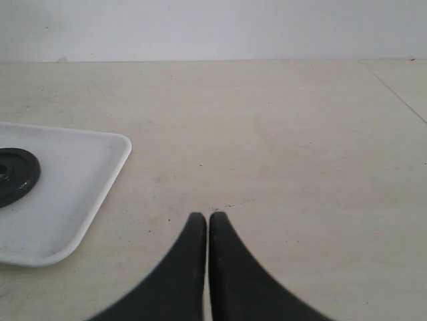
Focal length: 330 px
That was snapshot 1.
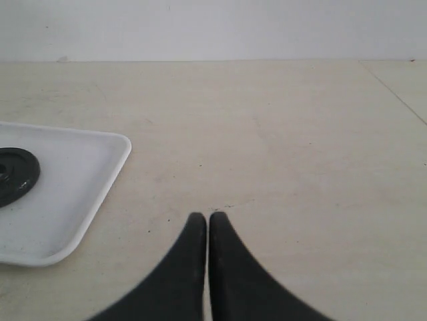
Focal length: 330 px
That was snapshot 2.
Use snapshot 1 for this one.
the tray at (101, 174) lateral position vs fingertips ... 12.5 centimeters to the left
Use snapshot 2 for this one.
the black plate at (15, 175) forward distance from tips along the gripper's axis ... 22.2 centimeters
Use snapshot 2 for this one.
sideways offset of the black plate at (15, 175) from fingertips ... 20.7 centimeters to the left
